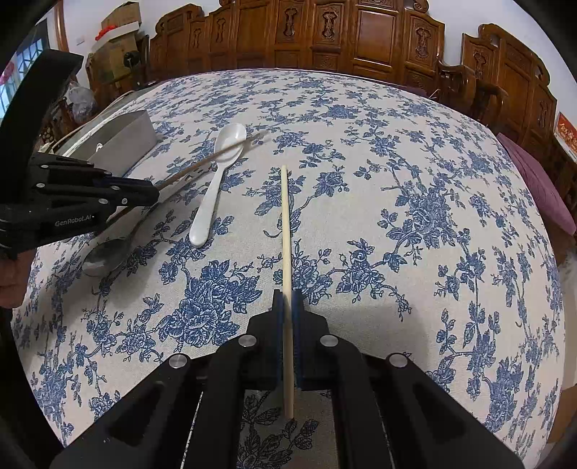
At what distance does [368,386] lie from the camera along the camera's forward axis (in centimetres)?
5.5

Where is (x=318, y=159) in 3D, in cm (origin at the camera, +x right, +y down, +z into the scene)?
(3.1, -8.4, 21.0)

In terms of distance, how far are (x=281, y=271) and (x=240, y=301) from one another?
3.3cm

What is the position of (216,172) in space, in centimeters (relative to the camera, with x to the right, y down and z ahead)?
(-6.7, -6.7, 19.7)

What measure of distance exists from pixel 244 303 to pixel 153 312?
0.215 ft

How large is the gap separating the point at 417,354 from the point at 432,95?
1082 mm

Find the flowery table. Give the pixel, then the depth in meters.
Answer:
(396,151), 0.220 meters

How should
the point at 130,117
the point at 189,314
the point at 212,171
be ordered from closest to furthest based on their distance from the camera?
the point at 189,314, the point at 212,171, the point at 130,117

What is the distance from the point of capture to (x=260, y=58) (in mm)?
952

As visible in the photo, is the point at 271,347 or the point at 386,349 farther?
the point at 386,349

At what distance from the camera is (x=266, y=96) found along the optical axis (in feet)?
1.092

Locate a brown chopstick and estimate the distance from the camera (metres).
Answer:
[216, 154], 0.207 metres

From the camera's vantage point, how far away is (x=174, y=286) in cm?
13.7

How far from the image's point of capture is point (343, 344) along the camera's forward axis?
77 millimetres

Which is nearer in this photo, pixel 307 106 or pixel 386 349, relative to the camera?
pixel 386 349

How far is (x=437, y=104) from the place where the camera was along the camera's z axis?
14.34 inches

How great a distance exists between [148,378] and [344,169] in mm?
212

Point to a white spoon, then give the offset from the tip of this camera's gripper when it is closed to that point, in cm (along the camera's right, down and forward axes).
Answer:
(215, 181), offset (-6.6, -9.3, 6.0)

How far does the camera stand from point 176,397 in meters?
0.050

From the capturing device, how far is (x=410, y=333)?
0.370 ft

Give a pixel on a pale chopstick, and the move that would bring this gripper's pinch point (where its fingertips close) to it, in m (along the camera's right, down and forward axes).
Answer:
(286,231), offset (-0.002, -0.045, 0.028)
